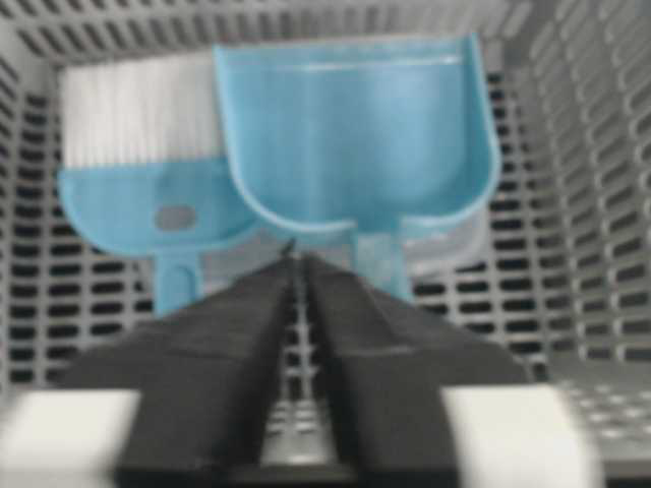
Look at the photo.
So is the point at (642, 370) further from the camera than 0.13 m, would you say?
yes

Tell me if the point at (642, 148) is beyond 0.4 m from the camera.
no

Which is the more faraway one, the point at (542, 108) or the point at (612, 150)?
the point at (542, 108)

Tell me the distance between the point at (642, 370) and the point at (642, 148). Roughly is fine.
0.11 m

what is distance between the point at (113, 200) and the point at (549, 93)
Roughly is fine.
0.26 m

